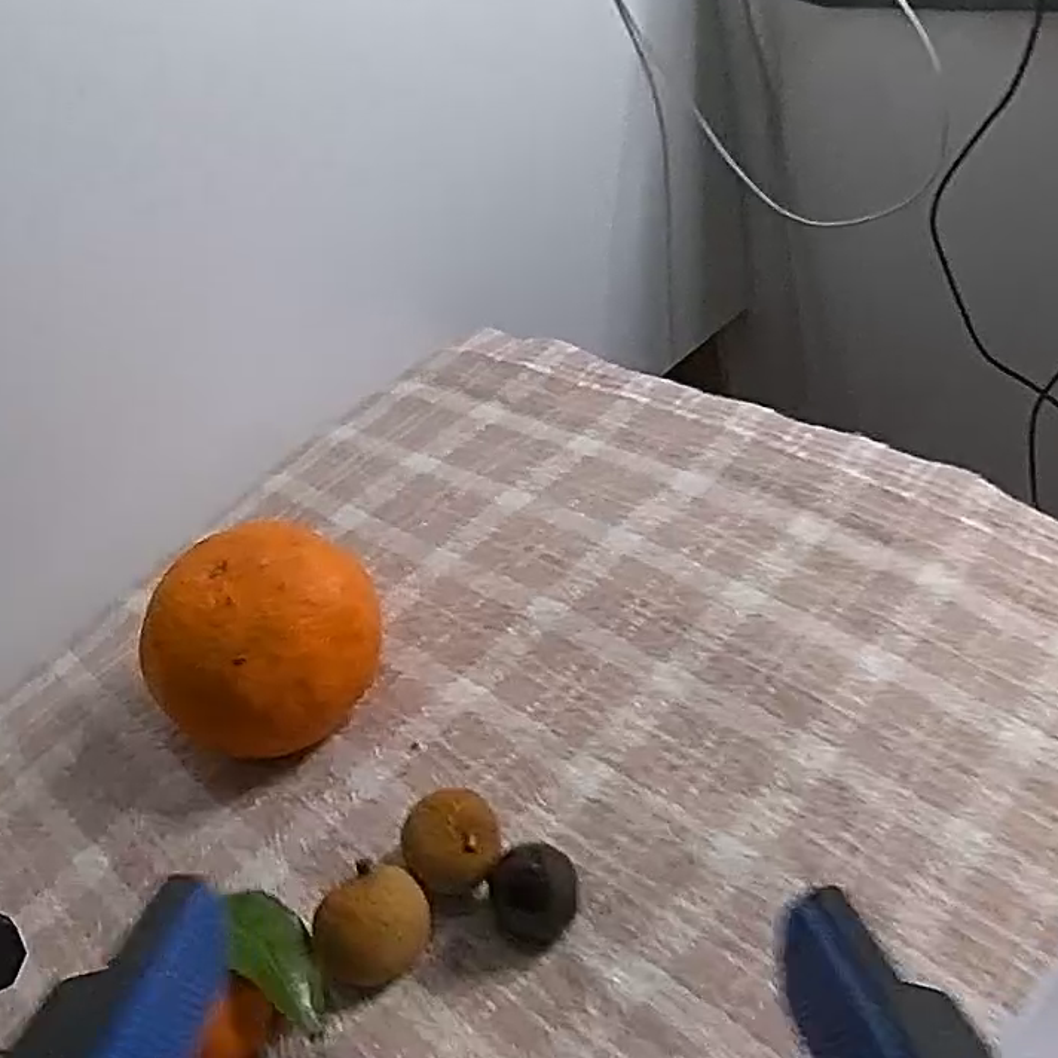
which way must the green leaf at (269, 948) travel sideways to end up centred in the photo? right
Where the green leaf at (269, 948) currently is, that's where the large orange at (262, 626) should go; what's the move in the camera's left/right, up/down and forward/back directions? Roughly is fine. 1 cm to the right; 8 cm down; 4 cm back
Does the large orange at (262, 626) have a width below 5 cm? no
